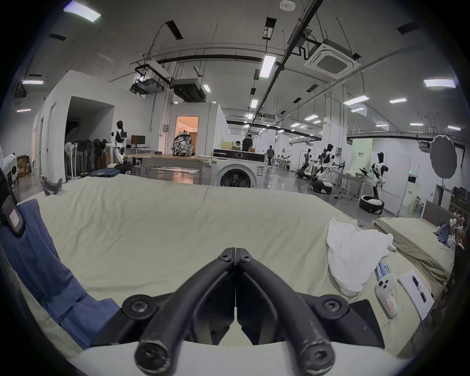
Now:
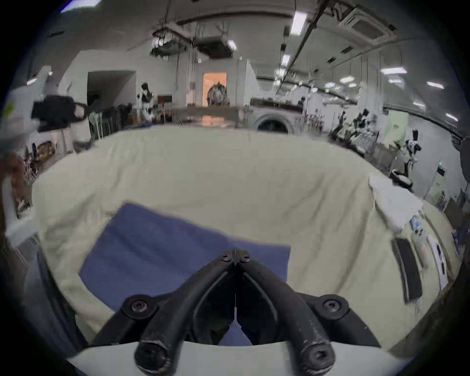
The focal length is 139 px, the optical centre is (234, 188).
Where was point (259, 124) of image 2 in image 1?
[223, 174]
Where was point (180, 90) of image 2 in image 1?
[153, 131]
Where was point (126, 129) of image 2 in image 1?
[93, 175]
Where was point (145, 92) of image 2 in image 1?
[119, 131]
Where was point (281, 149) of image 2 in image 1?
[233, 213]
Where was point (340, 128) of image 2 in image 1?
[307, 165]
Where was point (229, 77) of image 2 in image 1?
[201, 121]
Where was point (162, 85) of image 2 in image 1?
[137, 124]
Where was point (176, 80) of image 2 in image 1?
[151, 120]
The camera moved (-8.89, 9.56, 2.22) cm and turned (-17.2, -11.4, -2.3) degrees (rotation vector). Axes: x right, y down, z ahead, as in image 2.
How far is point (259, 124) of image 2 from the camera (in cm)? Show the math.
Same point in image 1: (223, 174)
Lens distortion: too large to triangulate
Depth by eye ≈ 140.6 cm
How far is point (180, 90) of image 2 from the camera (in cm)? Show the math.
Same point in image 1: (153, 131)
Lens distortion: too large to triangulate
Depth by eye ≈ 477.7 cm
